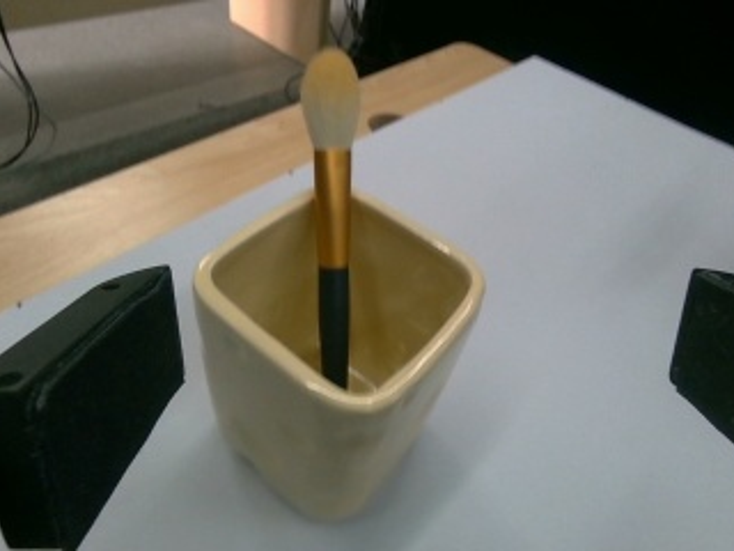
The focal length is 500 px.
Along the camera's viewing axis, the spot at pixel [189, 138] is 153.6 cm out.
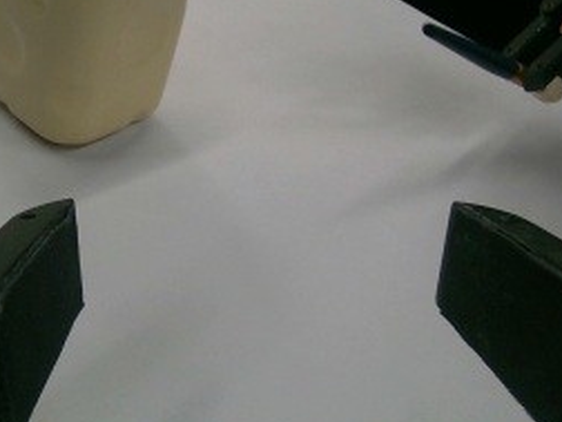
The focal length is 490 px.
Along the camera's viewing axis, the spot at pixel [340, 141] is 35.2 cm out.
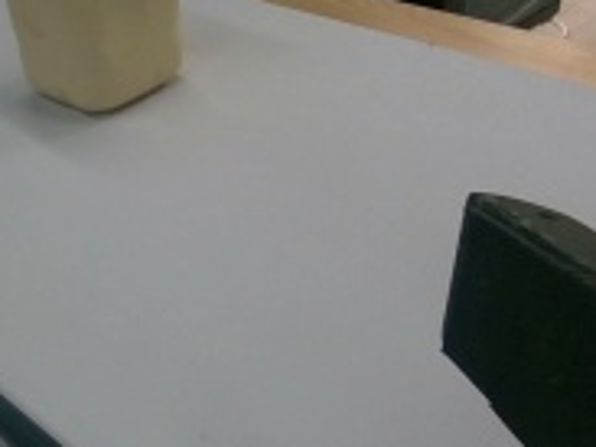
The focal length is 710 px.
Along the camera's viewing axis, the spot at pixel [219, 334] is 26.7 cm out.
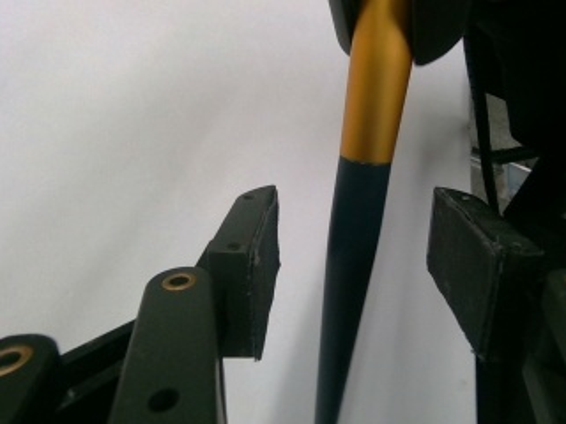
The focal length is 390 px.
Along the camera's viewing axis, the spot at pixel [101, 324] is 18.1 cm out.
